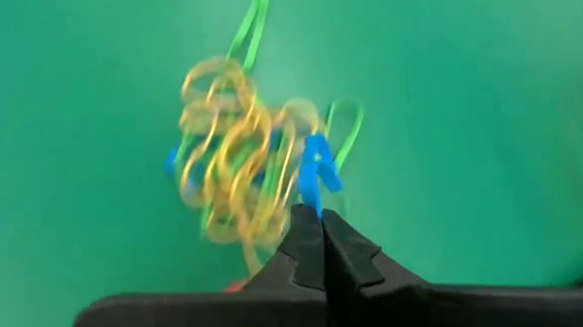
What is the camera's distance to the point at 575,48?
0.310 metres

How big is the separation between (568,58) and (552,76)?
0.085 feet

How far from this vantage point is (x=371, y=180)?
0.265 m

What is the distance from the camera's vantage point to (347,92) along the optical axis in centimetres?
26.8

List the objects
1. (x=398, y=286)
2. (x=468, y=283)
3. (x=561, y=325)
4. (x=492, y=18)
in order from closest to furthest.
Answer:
(x=561, y=325)
(x=398, y=286)
(x=468, y=283)
(x=492, y=18)

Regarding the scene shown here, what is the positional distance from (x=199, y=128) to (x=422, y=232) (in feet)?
0.640

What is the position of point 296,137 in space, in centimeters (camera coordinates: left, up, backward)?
(-0.4, 2.0, -25.3)

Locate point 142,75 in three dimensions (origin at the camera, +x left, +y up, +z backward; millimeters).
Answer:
(110, 65, -242)

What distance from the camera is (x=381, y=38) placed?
27.7 cm

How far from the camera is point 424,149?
10.89 inches

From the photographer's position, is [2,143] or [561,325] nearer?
[561,325]

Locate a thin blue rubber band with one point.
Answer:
(314, 173)

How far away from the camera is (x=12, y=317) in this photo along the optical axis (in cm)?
21.4

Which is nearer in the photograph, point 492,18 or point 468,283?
point 468,283

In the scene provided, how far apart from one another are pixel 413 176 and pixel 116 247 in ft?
0.768

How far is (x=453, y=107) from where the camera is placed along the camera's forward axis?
284 mm

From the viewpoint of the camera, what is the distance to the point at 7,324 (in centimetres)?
21.3

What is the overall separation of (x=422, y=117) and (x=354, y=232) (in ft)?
0.720
